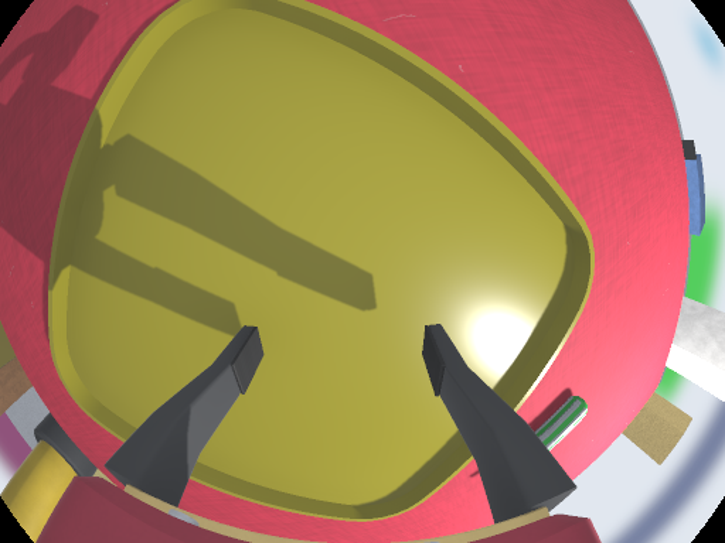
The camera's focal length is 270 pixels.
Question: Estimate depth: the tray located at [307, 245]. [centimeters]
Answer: 11.0 cm.

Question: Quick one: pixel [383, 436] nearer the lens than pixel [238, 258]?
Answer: No.

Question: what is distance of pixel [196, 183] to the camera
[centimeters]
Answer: 9.5 cm.

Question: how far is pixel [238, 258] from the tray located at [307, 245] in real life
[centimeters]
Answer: 3.1 cm.

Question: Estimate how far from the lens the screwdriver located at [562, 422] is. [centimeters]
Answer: 16.4 cm.

